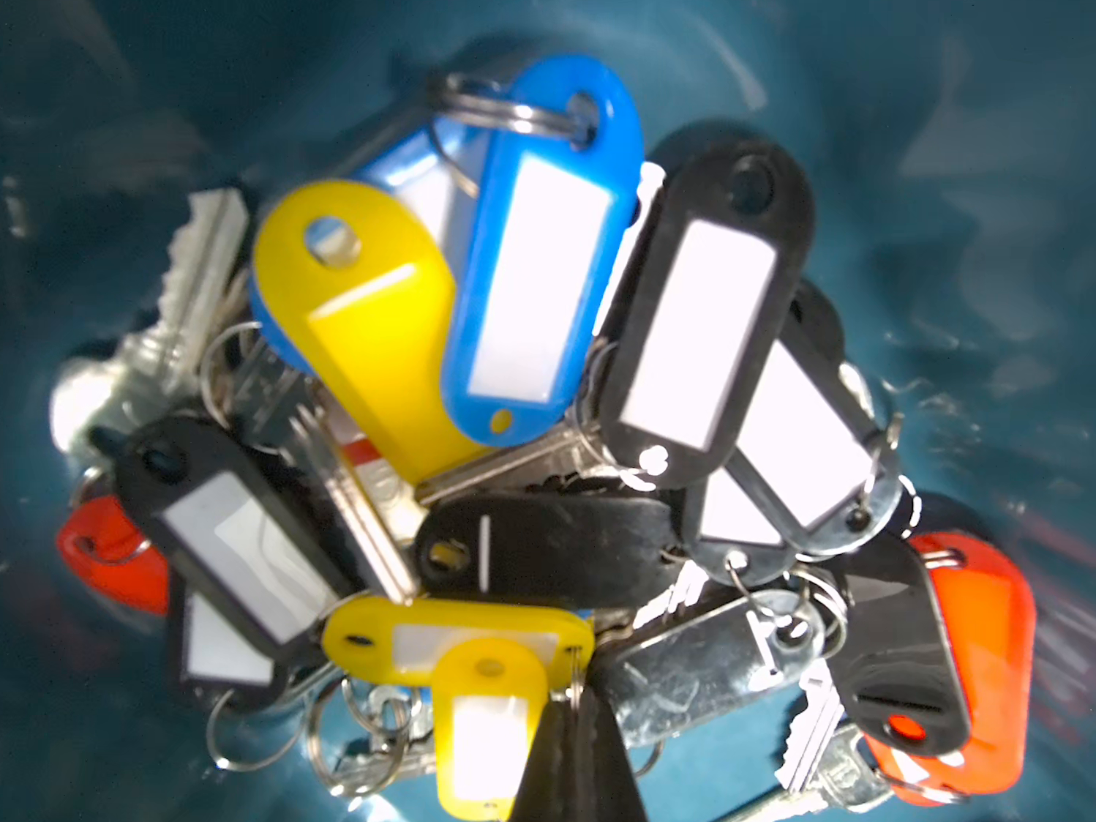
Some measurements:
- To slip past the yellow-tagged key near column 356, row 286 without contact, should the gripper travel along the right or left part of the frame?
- Right.
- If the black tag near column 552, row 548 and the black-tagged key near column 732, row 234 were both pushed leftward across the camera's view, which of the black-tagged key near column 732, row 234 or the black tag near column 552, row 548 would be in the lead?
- The black tag.
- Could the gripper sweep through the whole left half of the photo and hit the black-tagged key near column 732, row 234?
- No.
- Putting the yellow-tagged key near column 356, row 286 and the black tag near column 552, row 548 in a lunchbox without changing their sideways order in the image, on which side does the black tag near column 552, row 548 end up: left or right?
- Right.
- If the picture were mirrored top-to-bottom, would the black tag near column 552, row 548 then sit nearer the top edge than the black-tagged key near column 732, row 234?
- Yes.
